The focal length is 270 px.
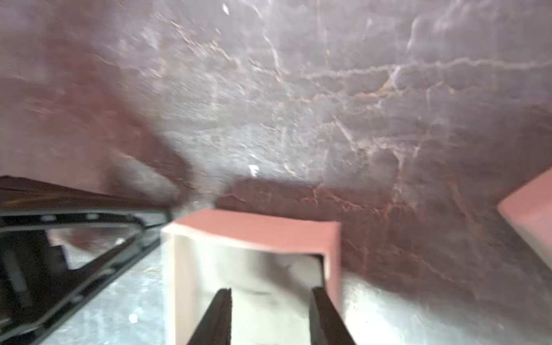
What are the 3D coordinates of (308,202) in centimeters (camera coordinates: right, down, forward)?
(1.5, 1.3, 13.2)

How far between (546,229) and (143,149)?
7.18 inches

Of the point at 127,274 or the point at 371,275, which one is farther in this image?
the point at 127,274

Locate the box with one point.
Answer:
(253, 234)

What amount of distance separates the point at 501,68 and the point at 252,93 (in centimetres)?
10.3

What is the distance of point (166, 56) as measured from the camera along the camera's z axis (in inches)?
5.92

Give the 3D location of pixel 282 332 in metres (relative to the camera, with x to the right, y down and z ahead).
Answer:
(0.002, 0.064, 0.122)

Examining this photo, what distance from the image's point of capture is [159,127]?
15.6 centimetres

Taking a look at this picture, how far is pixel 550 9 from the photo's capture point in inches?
3.85

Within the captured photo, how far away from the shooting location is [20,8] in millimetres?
187

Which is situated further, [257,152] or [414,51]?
[257,152]

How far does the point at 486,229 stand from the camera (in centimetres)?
11.1

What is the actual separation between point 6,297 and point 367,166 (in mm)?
158

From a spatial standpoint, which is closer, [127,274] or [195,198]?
[195,198]

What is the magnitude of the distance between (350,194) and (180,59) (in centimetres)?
11.3

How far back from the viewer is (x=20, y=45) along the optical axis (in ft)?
0.624

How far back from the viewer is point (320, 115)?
127 millimetres

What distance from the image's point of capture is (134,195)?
16.6 centimetres
